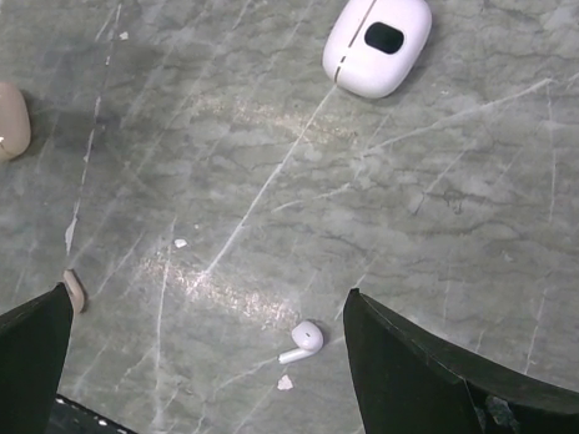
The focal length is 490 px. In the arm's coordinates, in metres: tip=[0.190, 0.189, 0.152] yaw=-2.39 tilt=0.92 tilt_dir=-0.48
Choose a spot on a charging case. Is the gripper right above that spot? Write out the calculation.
Charging case: pixel (381, 31)
Where the gripper would land: (317, 267)
Error right in the image ~ 0.037 m
Error up in the image ~ 0.119 m
Image right, in the arm's axes = (cos(yaw), sin(yaw)) = (cos(-2.39), sin(-2.39)) = (-0.731, -0.683)
Image up, in the arm's axes = (-sin(yaw), cos(yaw)) = (0.683, -0.731)
Move = error right * image right + error up * image up = 0.037 * (-0.731, -0.683) + 0.119 * (0.683, -0.731) = (0.054, -0.112) m
Goal = tip + move = (0.190, 0.189) + (0.054, -0.112) = (0.244, 0.077) m
Distance to move = sqrt(0.054**2 + (-0.112)**2) = 0.124 m
Lined up (within 0.02 m)? 0.124 >= 0.02, so no
